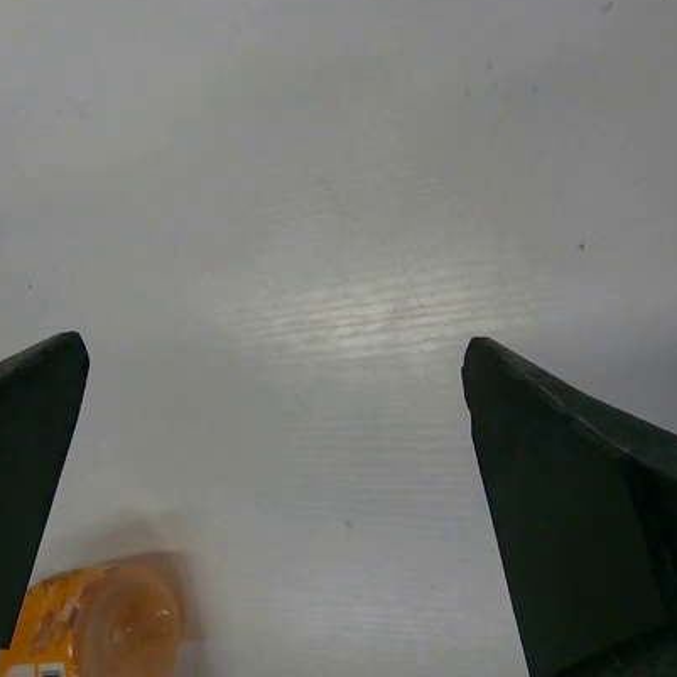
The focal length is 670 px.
**teleop check: sideways distance from claw to the orange juice btl in inches? No need to be exact. Number only. Count right as positive.**
-3

